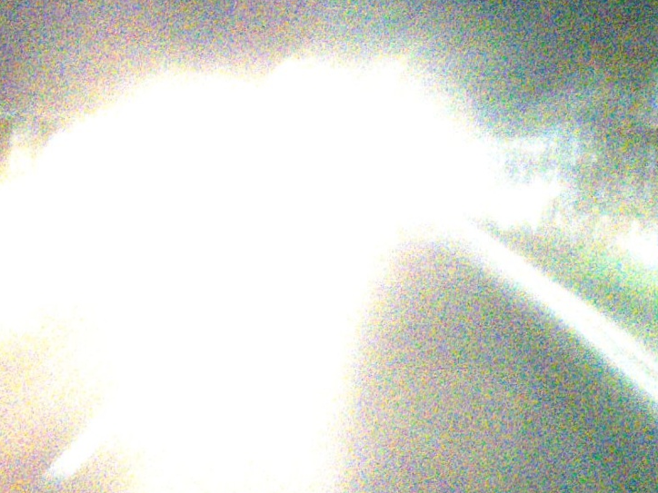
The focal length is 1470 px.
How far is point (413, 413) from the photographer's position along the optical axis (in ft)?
28.0

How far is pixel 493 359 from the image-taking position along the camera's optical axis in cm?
1076

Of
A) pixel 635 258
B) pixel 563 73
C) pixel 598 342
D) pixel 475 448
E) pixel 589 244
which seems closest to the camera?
pixel 475 448

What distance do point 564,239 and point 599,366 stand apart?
11.9 meters

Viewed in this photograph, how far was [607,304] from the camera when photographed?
13849mm

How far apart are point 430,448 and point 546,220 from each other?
1971 cm

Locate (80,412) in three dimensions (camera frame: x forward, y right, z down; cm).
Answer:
(858, -142, 90)

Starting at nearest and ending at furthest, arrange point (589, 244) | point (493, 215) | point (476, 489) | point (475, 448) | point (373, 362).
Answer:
point (476, 489)
point (475, 448)
point (373, 362)
point (589, 244)
point (493, 215)

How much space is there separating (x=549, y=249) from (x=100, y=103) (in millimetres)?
25339

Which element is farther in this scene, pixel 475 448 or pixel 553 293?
pixel 553 293

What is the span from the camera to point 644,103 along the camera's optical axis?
62.5 feet

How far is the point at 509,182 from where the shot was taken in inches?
1337

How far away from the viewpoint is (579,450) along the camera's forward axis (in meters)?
7.53

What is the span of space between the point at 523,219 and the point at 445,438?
1983 centimetres

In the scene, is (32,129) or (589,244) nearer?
(589,244)

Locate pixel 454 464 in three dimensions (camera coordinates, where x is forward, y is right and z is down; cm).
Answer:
(719, 61, 101)

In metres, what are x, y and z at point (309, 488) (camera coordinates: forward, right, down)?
(6.74, -0.09, 1.04)

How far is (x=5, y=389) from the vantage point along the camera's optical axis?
8.75m

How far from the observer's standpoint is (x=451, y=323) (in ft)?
43.2

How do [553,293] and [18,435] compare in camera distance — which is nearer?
[18,435]

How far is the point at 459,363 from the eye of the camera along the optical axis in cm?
1062

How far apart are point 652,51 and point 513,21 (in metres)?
45.5

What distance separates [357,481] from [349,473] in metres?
0.27
